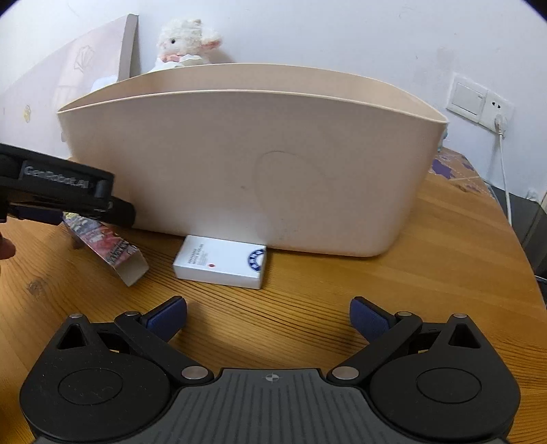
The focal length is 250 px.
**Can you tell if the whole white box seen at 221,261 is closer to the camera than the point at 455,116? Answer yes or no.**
yes

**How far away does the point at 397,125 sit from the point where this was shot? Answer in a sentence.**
The distance between the lens and the point at 397,125 is 10.4 cm.

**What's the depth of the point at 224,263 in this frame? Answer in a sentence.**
The range from the camera to the point at 224,263 is 16.3 cm.

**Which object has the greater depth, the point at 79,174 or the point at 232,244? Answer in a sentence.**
Of the two, the point at 79,174 and the point at 232,244, the farther is the point at 232,244.

